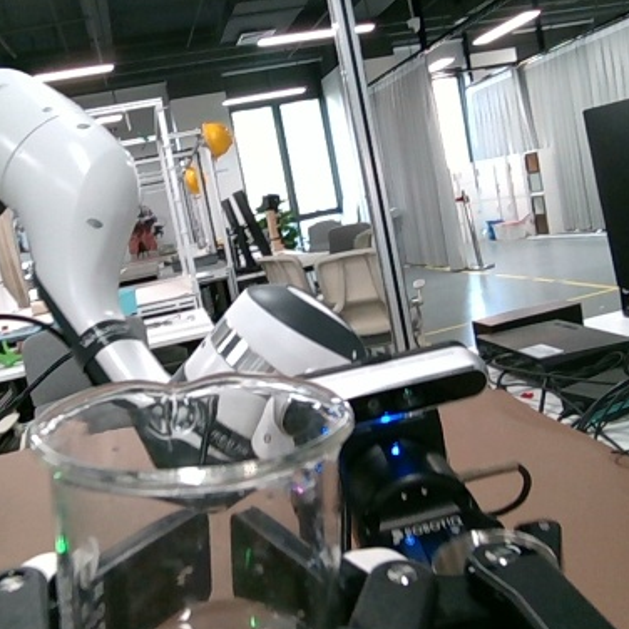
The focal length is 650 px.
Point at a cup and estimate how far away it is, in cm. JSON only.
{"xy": [194, 490], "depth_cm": 9.4}
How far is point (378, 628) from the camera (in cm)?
10.1
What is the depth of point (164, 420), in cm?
13.3
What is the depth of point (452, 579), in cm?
11.4
